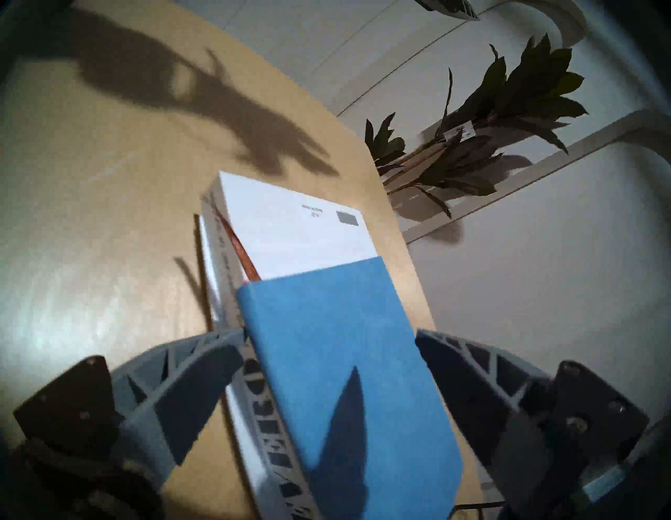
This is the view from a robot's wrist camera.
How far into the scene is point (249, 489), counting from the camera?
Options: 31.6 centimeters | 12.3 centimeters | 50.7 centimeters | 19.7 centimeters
12.3 centimeters
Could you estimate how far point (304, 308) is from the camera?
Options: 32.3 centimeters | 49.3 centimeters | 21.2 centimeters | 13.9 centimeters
13.9 centimeters
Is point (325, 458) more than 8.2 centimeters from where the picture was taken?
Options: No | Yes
Yes
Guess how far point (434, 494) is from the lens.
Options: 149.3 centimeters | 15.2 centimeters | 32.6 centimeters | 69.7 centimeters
15.2 centimeters
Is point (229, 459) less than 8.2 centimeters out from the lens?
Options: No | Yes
No
